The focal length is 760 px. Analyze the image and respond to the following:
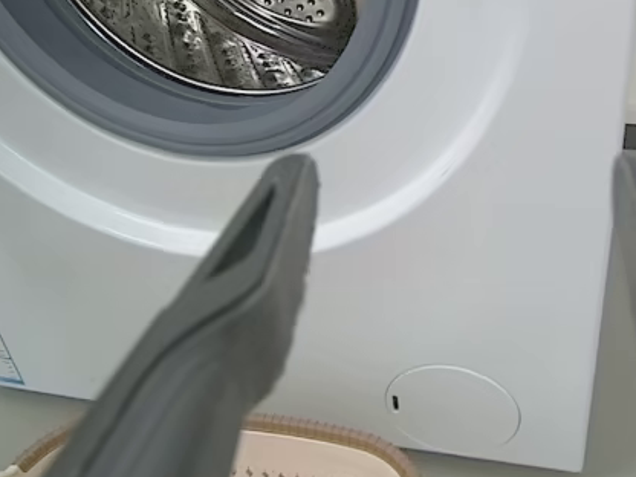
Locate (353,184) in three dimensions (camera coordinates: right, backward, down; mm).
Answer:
(25, -549, -40)

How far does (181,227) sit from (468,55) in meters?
0.280

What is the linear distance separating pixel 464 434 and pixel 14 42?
0.470m

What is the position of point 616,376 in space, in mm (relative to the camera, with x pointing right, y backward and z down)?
(302, -754, 142)

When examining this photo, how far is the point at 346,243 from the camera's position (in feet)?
1.845

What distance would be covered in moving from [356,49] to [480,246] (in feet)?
0.534

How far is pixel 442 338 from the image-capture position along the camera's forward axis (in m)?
0.596

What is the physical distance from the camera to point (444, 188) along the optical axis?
50.5cm

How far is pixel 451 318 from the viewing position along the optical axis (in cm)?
58.0

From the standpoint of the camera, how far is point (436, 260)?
1.794ft

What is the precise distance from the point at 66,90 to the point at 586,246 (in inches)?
15.56

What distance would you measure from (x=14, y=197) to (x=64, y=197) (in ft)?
0.128

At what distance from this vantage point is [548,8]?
1.325 ft

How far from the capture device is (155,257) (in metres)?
0.637

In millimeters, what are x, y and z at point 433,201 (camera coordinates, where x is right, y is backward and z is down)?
(78, -515, -26)

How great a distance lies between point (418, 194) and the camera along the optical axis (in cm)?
51.9

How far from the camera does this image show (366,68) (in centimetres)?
48.8
